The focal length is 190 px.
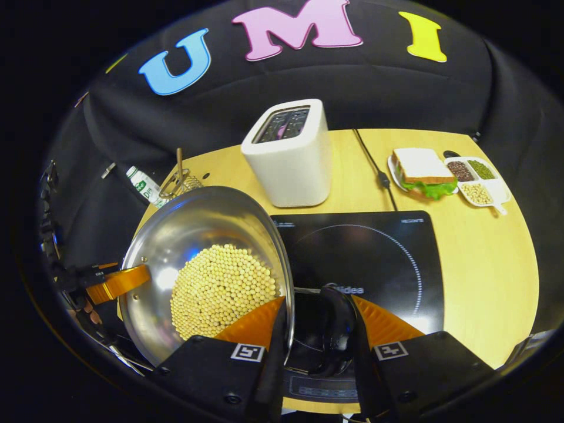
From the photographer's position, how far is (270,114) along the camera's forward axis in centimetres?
33.7

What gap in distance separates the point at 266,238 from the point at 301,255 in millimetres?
103

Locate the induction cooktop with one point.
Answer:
[374,252]

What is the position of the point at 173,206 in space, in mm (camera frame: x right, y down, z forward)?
(-145, -8, 221)

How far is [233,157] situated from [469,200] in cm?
65.2

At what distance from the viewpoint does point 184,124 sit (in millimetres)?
617

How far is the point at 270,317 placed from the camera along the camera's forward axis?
0.334 feet

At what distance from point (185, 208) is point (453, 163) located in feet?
1.700

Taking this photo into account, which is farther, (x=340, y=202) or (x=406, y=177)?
(x=340, y=202)

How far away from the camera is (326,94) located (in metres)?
0.495

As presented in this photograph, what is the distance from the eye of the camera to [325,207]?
0.348 metres

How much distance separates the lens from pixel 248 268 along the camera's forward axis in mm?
201

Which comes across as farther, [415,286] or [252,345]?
[415,286]

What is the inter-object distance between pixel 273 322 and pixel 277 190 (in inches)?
10.33

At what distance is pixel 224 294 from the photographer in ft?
0.622

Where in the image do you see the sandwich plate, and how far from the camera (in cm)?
(421, 173), 25.7 cm

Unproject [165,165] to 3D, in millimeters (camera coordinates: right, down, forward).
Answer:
(-556, -242, 743)

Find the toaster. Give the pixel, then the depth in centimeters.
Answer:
[289,155], 25.5 centimeters

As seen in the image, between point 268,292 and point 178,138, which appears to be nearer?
point 268,292

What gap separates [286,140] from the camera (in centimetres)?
24.8
